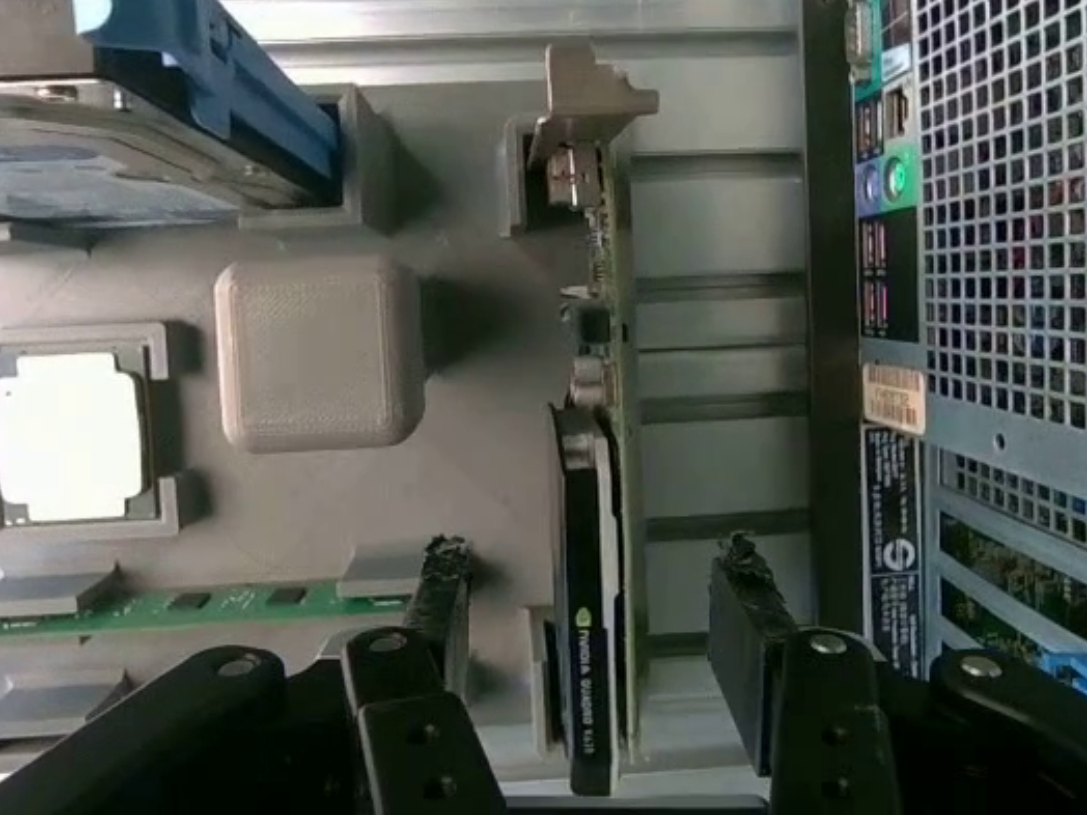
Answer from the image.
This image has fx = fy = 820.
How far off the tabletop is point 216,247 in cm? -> Its height is 0.0 centimeters.
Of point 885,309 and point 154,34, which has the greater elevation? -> It's point 154,34.
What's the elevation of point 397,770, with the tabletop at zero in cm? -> Its height is 18.9 centimeters.
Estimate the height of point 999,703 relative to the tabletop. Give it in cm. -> Its height is 18.2 centimeters.
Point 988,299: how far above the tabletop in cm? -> It's 9.0 centimeters up.
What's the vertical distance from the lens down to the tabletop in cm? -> The camera is at 26.5 centimeters.
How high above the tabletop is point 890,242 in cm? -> Its height is 4.2 centimeters.
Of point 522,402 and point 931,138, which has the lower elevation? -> It's point 522,402.
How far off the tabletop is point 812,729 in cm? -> Its height is 18.6 centimeters.
